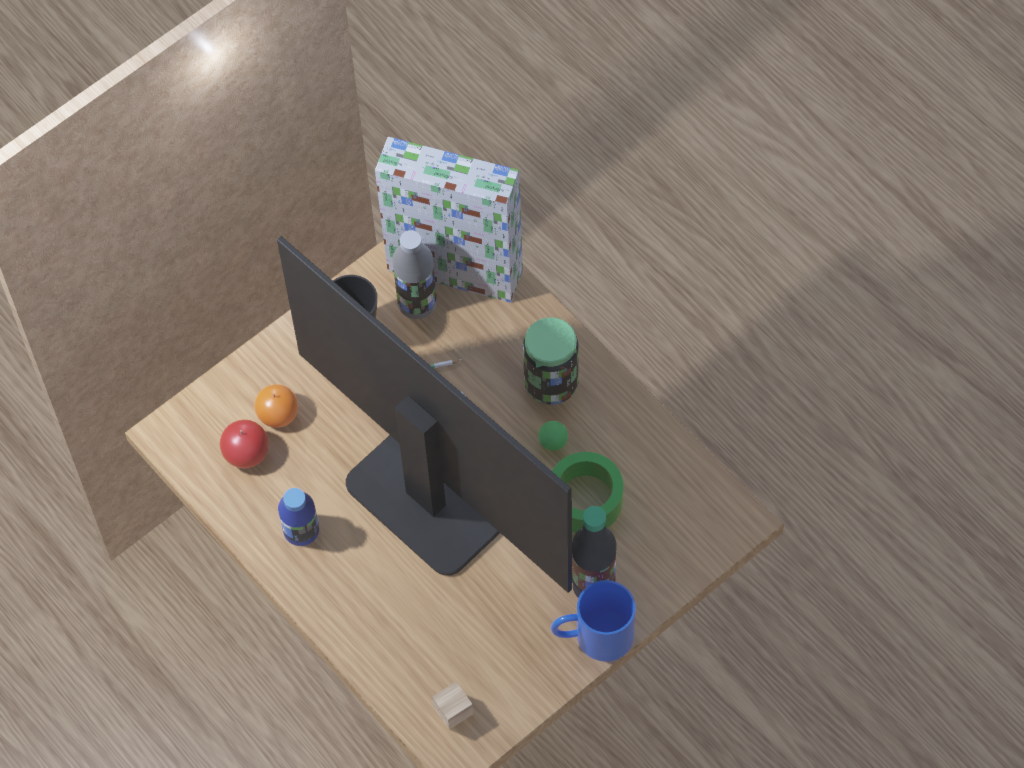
Can you tell how far the jar at column 551, row 361 is from the camera? Use m.
Answer:
about 3.89 metres
Could you work out the distance between the jar at column 551, row 361 and the ball at column 553, row 435? Use m.
Answer:
about 0.12 metres
How far is the bottle at column 414, row 277 from me, looking through this camera? Use m.
Answer:
about 3.96 metres
Is pixel column 427, row 191 nearer to the camera than pixel column 527, row 241, or the other way round?
Answer:
pixel column 427, row 191
